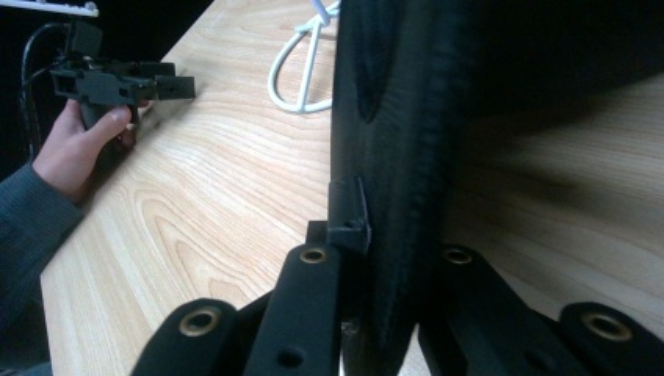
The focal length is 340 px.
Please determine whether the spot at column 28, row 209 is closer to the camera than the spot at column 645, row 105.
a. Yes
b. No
b
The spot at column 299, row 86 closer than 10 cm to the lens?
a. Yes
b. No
b
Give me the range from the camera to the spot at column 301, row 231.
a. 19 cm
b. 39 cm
a
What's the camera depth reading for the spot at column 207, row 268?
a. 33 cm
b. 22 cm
b
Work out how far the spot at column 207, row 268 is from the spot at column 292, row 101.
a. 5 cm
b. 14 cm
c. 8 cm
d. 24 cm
b
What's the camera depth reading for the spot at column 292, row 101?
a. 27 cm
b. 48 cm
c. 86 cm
a
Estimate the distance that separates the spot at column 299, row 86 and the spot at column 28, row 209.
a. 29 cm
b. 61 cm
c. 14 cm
a
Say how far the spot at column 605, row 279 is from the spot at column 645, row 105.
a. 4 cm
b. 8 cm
b
